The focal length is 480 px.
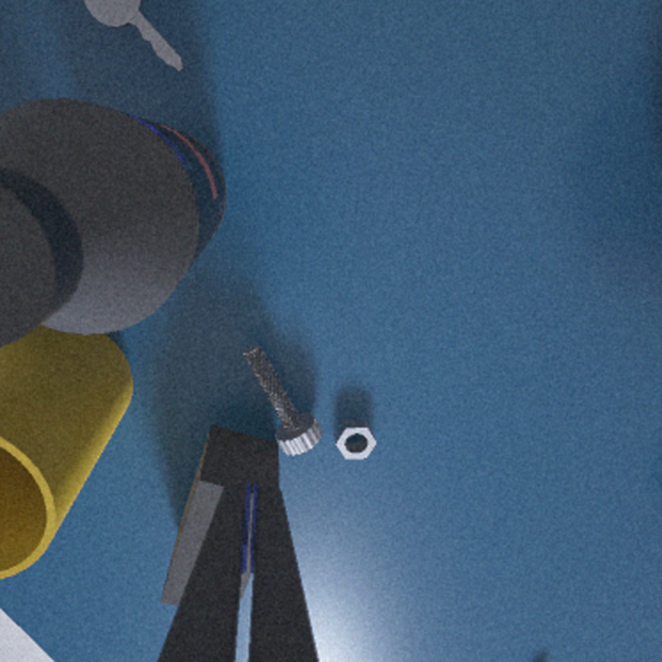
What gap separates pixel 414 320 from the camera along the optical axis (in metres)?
0.257

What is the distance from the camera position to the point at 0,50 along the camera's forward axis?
0.191 meters

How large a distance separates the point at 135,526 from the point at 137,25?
264 mm

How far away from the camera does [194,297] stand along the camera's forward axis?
238 mm

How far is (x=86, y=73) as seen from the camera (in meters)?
0.199

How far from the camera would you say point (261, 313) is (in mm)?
246

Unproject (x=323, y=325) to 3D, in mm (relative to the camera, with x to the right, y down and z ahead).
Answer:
(-5, -3, 252)

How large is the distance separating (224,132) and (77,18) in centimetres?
7.5

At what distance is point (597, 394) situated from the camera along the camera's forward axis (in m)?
0.285

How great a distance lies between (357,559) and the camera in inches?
12.11

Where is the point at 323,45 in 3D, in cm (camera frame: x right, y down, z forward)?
(-0.4, -12.3, 20.9)

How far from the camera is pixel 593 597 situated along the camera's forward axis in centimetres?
33.9

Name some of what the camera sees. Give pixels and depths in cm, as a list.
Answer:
- nut (359, 446): 27.4 cm
- block (219, 471): 22.9 cm
- bottle (23, 242): 7.3 cm
- key (123, 4): 19.0 cm
- bolt (295, 426): 25.2 cm
